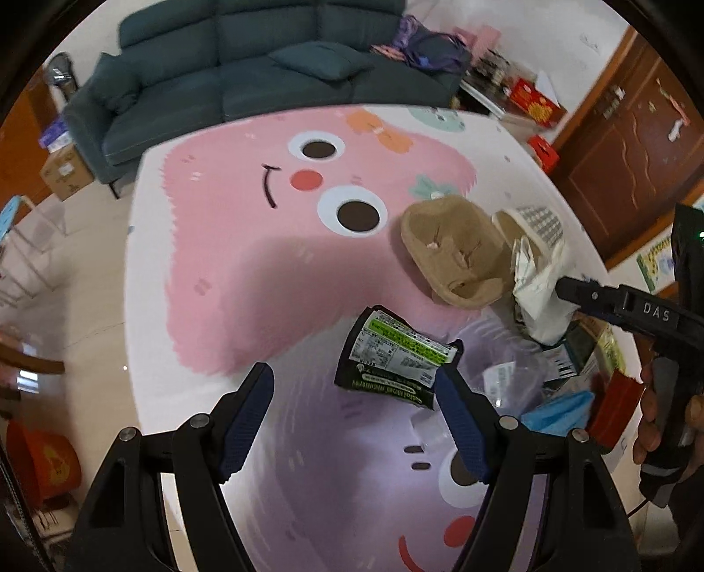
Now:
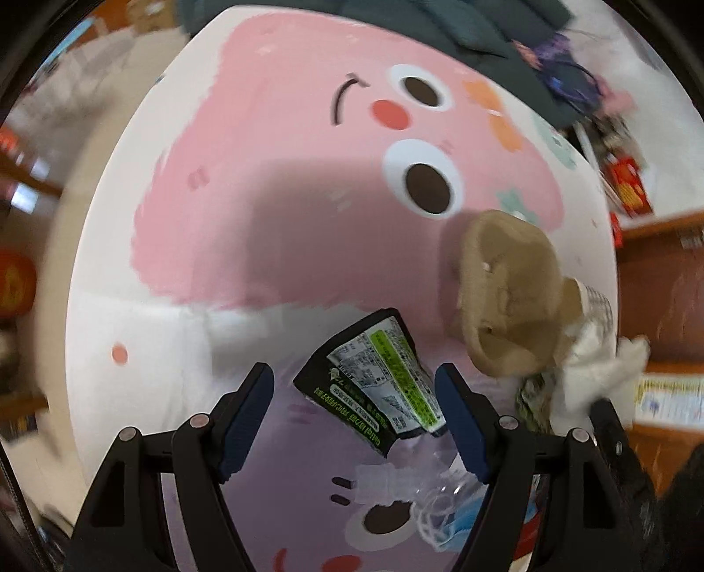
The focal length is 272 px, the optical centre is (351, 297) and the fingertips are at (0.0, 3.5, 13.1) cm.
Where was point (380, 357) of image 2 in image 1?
[382, 336]
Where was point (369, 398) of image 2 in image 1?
[394, 373]
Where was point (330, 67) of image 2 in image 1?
[249, 166]
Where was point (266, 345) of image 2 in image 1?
[305, 370]
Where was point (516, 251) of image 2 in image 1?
[446, 221]
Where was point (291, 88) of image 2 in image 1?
[232, 196]
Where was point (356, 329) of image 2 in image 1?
[357, 328]
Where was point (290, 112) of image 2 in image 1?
[241, 214]
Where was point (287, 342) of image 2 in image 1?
[317, 361]
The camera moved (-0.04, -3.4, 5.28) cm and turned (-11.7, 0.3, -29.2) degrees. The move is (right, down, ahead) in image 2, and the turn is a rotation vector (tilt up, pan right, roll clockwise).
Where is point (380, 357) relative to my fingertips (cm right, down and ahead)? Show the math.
Same point in image 1: (382, 336)
Lens distortion: small
With the camera's turn undone = (382, 336) rotated by (11.7, -0.3, 29.2) degrees = (371, 292)
Shift in y = 292 − 357 = -65 px
Pixels from centre = 292 − 297 = -5 px
Depth = (focal length × move down − pixels from centre × move ahead) / shift = (272 × (-3.4) − (-5) × 5.28) / (-65) = (-924.8 − (-26.4)) / (-65) = -898.4 / (-65) = 13.8 cm
Right of the camera = (x − centre x) × depth / focal length = (380 − 351) × 13.8 / 272 = 1.5 cm
Down from the camera = (y − centre y) × depth / focal length = (357 − 297) × 13.8 / 272 = 3.0 cm
From the fingertips = (right, down, depth) − fingertips = (1.5, 3.0, 13.8) − (0.0, 3.5, 13.1) = (1.5, -0.5, 0.7) cm
Between the fingers? maybe
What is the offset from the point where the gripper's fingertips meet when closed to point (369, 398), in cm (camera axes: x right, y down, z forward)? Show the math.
Same point in image 1: (394, 373)
Lens distortion: small
With the camera's turn undone = (394, 373) rotated by (11.7, -0.3, 29.2) degrees = (364, 328)
Shift in y = 328 − 398 = -70 px
Pixels from centre = 328 − 297 = 31 px
Depth = (focal length × move down − pixels from centre × move ahead) / shift = (272 × (-3.4) − 31 × 5.28) / (-70) = (-924.8 − 163.68) / (-70) = -1088.48 / (-70) = 15.5 cm
Right of the camera ≈ 1.1 cm
Down from the camera ≈ 6.1 cm
From the fingertips = (right, down, depth) − fingertips = (1.1, 6.1, 15.5) − (0.0, 3.5, 13.1) = (1.1, 2.6, 2.4) cm
Between the fingers? no
